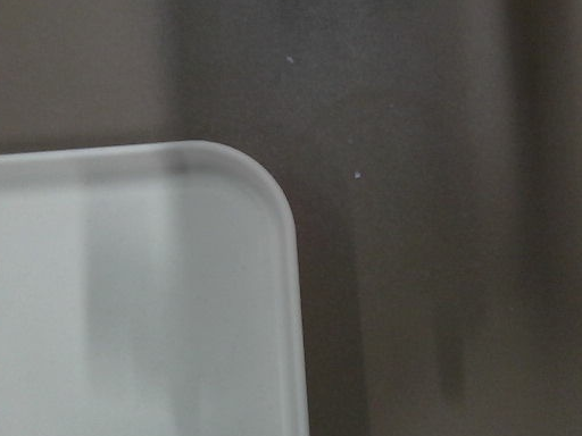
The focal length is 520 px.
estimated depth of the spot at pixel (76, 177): 0.204 m.
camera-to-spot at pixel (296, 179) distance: 0.202 m.
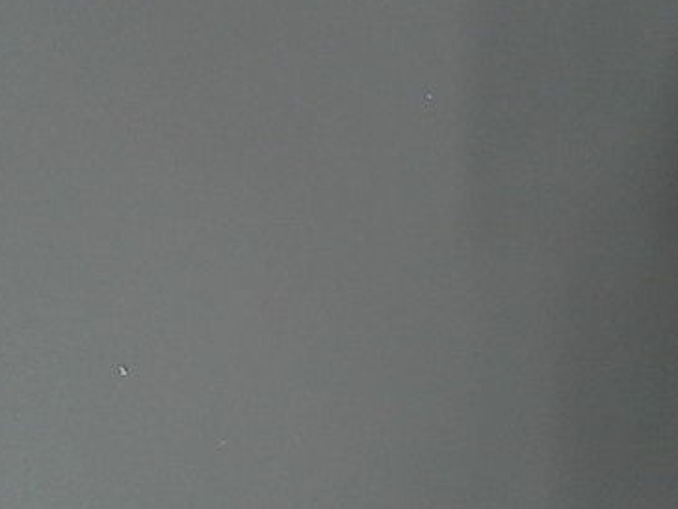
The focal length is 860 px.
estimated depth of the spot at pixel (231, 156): 0.312 m.
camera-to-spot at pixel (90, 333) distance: 0.307 m.
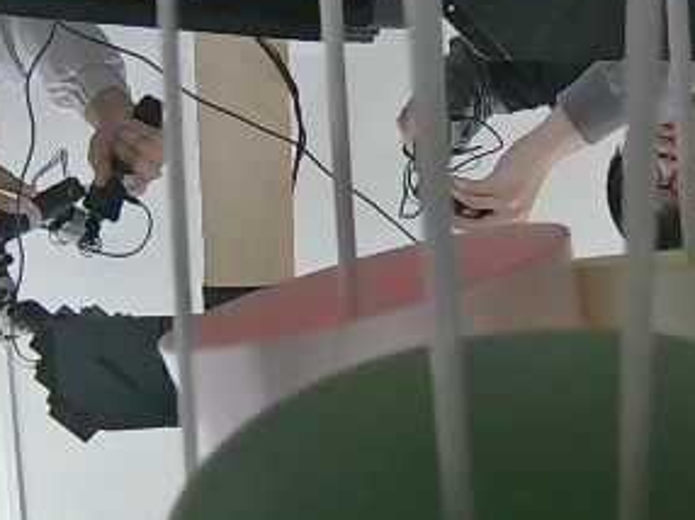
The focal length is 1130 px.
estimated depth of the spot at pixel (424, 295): 0.183 m.
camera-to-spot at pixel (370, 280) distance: 0.203 m.
